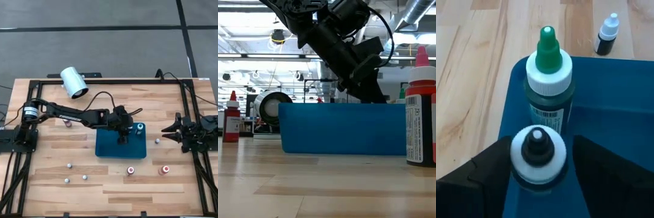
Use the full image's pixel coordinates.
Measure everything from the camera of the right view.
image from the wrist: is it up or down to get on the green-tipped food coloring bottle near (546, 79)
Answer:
Shift up, then it points at the green-tipped food coloring bottle near (546, 79).
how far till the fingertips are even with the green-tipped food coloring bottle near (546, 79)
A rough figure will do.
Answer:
Approx. 0.01m.
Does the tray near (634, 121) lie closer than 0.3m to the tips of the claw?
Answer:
Yes.
